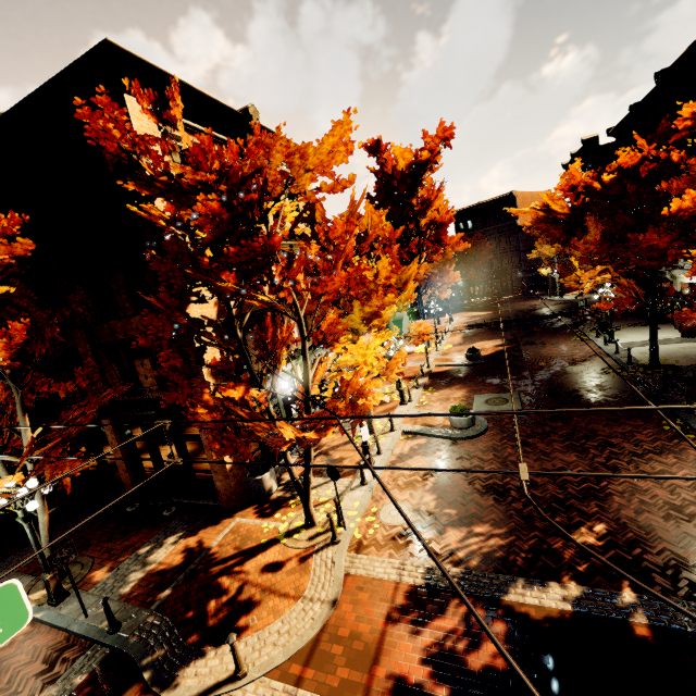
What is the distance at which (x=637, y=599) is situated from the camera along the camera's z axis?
6.65 meters

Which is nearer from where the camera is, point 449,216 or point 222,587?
point 222,587

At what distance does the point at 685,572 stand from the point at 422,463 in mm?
7023

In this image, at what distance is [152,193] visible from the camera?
754 cm

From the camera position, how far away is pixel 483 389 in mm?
18453

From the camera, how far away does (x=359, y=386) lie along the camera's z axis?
784 centimetres

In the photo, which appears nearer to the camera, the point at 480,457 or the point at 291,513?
the point at 291,513

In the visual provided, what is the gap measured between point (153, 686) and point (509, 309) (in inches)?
1689

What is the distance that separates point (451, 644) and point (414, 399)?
12.5 m

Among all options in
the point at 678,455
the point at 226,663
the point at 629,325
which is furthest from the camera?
the point at 629,325

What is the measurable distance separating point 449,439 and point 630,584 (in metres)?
7.28

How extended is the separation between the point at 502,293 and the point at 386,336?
47.3 metres

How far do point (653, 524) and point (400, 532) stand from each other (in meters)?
5.99

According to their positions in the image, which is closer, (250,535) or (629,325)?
(250,535)

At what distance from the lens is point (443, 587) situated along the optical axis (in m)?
7.70

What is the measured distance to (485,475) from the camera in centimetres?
1129

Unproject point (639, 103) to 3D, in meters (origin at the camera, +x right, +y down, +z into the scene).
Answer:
(18.47, -15.45, 22.02)

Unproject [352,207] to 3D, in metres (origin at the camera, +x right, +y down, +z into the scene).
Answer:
(0.20, -5.90, 14.57)

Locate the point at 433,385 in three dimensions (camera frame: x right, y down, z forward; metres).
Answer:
(5.07, 2.23, 20.66)

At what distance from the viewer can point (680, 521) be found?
817cm

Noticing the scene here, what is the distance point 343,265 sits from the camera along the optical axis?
1356cm

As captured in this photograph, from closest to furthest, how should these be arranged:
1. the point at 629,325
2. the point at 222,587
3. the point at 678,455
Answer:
the point at 222,587 → the point at 678,455 → the point at 629,325

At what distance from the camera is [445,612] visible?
281 inches
